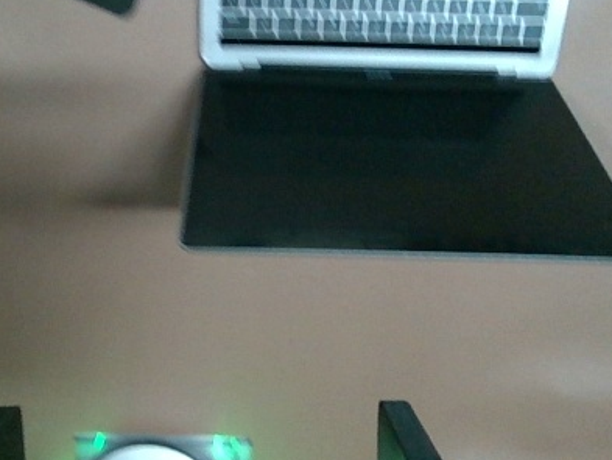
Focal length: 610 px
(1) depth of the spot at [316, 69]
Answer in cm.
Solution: 51.5cm
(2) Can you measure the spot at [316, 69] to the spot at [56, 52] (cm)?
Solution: 22.4cm
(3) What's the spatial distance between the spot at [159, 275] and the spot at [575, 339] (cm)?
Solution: 42.8cm
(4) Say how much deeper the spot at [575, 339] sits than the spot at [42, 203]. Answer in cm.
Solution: 11.1cm
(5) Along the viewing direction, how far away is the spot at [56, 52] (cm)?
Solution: 48.9cm
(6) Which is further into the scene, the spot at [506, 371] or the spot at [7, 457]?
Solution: the spot at [506, 371]
